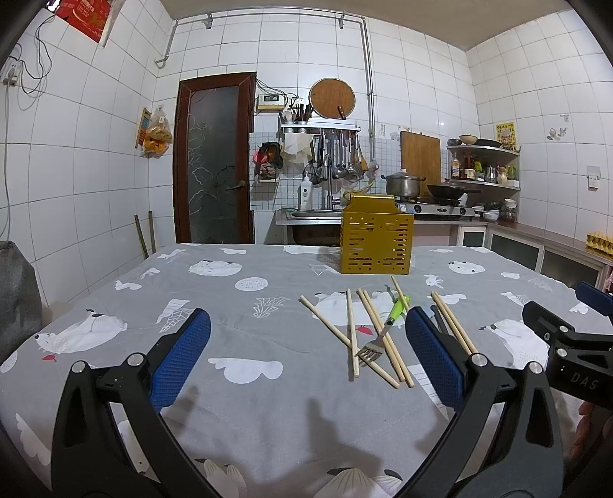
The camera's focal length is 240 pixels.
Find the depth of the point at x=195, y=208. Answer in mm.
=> Roughly 1698 millimeters.
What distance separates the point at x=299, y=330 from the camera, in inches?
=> Roughly 11.2 inches.
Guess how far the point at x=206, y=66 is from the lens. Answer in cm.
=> Roughly 140.2 centimeters.
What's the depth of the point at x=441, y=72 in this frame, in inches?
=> Roughly 64.3 inches.
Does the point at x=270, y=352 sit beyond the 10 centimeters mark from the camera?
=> Yes.
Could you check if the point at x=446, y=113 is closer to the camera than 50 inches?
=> No.
